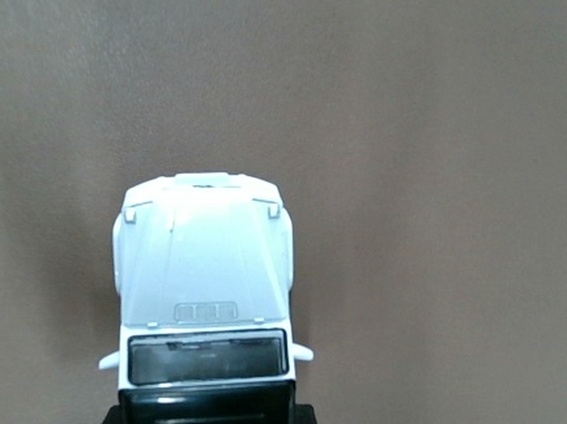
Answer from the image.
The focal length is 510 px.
Q: Guess how far the white hood is from the lens. Answer in m. A rough figure will do. Digits only. (Use "NOT_FOUND" if it's out of view.)
A: 0.13
